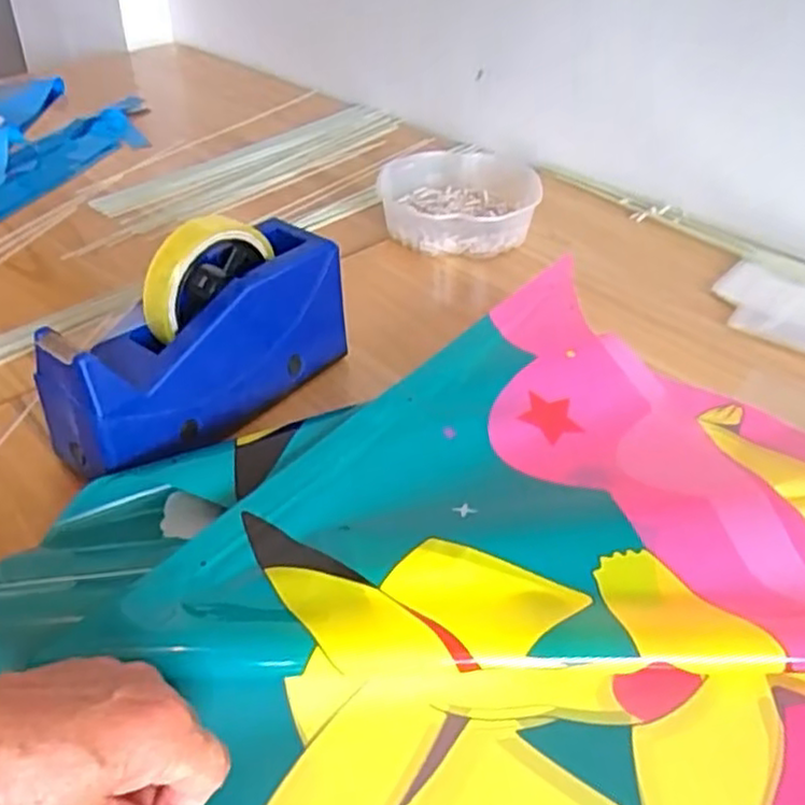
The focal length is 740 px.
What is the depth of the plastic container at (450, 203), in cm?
73.2
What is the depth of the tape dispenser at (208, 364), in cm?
46.7
